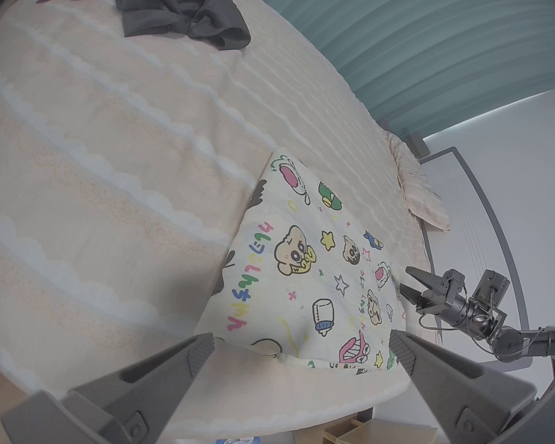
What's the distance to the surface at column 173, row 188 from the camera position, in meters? 0.145 m
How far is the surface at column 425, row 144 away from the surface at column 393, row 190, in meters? 1.125 m
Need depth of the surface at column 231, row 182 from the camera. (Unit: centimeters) 18.5 cm
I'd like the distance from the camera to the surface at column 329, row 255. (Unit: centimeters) 19.5 cm
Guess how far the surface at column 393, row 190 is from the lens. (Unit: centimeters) 66.6 cm
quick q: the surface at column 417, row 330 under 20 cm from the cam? no
